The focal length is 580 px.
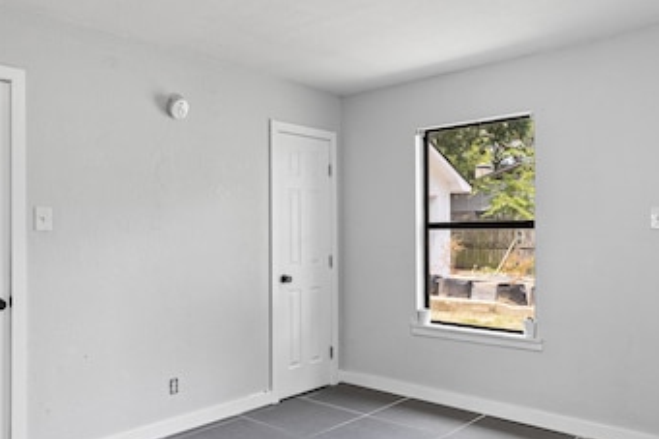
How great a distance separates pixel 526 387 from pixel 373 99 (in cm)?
253

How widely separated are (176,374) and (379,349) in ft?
5.88

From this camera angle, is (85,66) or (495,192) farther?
(495,192)

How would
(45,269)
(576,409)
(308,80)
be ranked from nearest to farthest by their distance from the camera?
1. (45,269)
2. (576,409)
3. (308,80)

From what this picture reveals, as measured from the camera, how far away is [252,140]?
4250 mm

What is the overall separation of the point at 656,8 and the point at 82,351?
3.69m

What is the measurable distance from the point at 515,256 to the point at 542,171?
24.9 inches

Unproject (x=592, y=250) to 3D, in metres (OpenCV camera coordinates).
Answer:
(1.66, 0.20, 3.75)

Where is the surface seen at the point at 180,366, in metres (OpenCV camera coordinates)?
(-0.99, 0.97, 3.72)

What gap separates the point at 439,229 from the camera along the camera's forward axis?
460cm

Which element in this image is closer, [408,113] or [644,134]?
[644,134]

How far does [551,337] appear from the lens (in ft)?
12.7

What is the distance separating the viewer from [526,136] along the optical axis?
415 cm

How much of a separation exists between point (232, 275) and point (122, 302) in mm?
887

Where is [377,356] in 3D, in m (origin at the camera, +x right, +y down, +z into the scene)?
(0.40, 1.15, 4.80)

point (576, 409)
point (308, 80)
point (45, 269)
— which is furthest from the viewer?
point (308, 80)

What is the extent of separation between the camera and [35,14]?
10.2 ft

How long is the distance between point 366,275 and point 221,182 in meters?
1.56

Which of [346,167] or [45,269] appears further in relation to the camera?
[346,167]

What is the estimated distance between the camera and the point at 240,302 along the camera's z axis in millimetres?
4142

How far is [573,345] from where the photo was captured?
3786 mm

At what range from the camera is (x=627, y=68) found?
3.61m

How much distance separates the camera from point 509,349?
407cm
